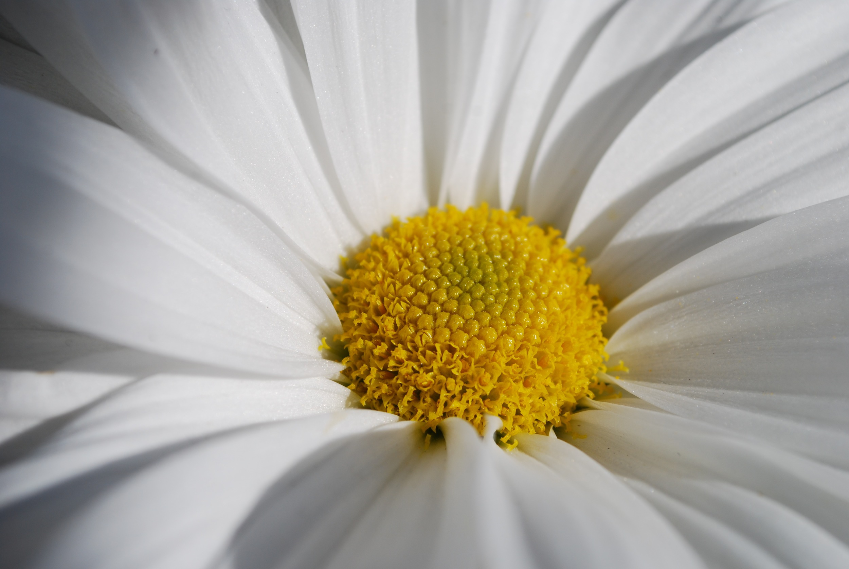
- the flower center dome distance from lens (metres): 0.044
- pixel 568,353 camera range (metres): 0.044
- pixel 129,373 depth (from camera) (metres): 0.037
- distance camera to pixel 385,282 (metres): 0.045
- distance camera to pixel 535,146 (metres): 0.054
